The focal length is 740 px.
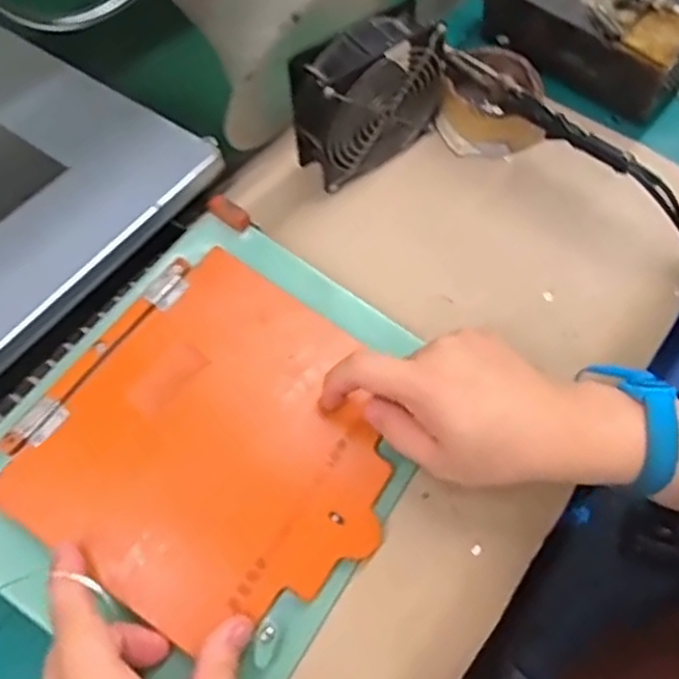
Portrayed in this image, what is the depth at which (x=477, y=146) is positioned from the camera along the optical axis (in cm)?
60.2

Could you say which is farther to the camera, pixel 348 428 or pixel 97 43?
pixel 97 43

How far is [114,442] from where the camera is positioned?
458 millimetres

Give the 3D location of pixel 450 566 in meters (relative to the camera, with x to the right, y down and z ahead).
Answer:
(0.067, 0.132, 0.459)

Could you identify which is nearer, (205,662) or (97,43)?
(205,662)

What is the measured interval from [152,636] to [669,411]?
308 mm

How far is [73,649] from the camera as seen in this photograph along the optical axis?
0.372 metres

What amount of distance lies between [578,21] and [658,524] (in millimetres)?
398

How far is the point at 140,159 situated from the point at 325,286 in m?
0.166

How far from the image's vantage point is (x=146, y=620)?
0.431m

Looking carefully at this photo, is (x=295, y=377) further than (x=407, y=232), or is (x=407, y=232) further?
(x=407, y=232)

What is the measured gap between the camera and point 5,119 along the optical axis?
1.832 feet

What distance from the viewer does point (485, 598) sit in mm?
464

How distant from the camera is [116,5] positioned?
56.6 cm

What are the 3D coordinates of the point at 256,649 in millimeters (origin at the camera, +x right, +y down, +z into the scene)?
(-42, 160, 424)

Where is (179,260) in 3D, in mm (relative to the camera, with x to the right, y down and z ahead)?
(-107, -55, 505)

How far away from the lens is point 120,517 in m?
0.446

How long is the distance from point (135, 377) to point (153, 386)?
0.013m

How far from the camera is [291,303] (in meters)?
0.505

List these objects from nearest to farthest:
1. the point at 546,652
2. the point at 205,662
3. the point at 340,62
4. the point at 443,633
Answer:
the point at 205,662 < the point at 443,633 < the point at 340,62 < the point at 546,652

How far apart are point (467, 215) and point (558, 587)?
11.46 inches

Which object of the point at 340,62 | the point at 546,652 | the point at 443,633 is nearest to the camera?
the point at 443,633

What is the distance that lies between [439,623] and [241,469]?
0.474 ft
